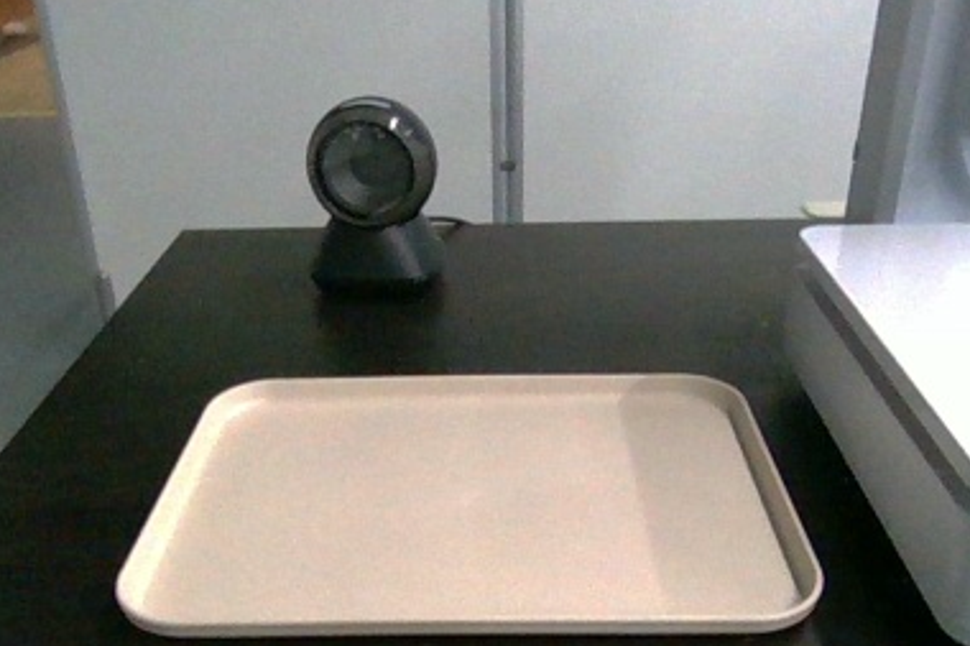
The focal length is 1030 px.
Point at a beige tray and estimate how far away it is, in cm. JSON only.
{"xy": [338, 501], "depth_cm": 51.6}
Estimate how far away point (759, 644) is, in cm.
41.7
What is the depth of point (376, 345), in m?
0.674
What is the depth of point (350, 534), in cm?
49.1
